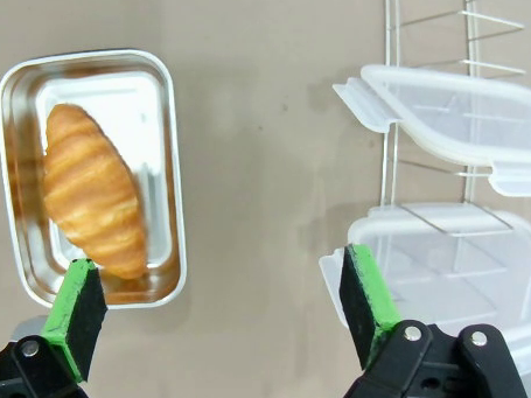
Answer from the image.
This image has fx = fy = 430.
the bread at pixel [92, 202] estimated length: 5 inches
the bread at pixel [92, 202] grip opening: 3 inches
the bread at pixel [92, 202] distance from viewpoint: 12 inches
